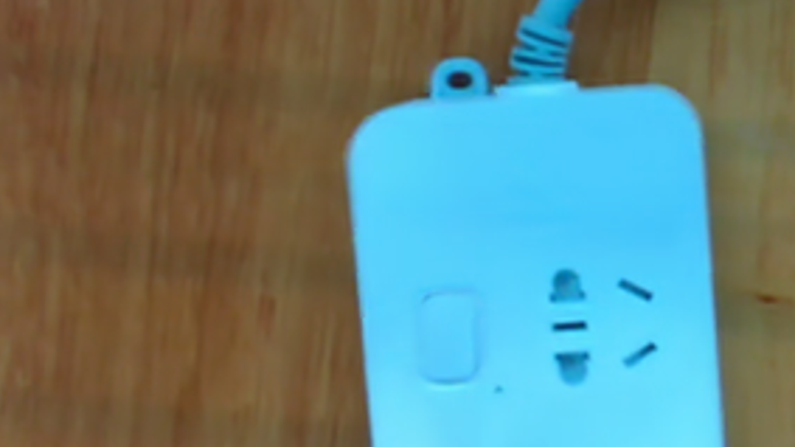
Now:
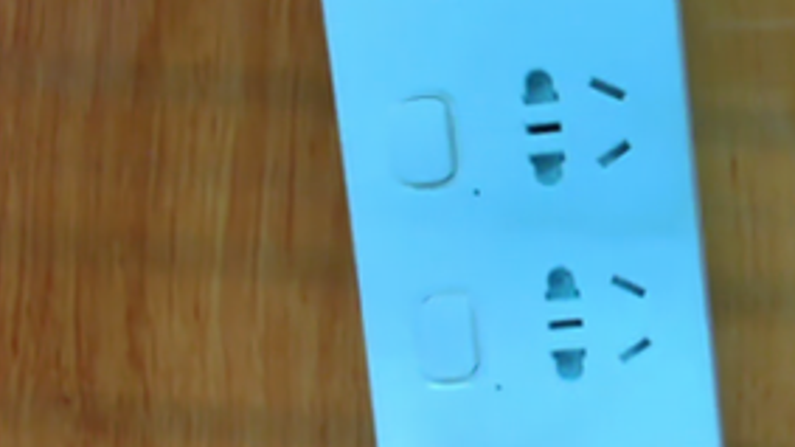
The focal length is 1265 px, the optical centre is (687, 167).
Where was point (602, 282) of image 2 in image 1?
out of view
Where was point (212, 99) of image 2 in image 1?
[251, 446]
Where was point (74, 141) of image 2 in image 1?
out of view
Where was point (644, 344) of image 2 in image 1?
out of view
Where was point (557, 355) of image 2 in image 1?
out of view
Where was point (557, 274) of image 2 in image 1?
out of view
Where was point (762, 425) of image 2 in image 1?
out of view
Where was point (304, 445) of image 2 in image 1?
out of view
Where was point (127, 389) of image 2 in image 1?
out of view
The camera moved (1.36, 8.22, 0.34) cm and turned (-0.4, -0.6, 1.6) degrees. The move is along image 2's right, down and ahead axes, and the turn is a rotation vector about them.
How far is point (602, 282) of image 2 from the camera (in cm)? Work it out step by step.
Match in image 1: out of view, so can't triangulate
Depth by eye ≈ 27.0 cm
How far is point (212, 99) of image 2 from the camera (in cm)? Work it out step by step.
Match in image 1: (251, 446)
Lens distortion: small
Without the rotation = (251, 446) rotated by (0.4, 0.6, -1.6) degrees = (274, 448)
Disparity in y = 448 − 99 = 349 px
Pixels from centre = 448 − 167 = 281 px
Depth = (focal length × move down − pixels from centre × move ahead) / disparity = (1265 × 8.22 − 281 × 0.34) / 349 = (10398.3 − 95.54) / 349 = 10302.76 / 349 = 29.5 cm
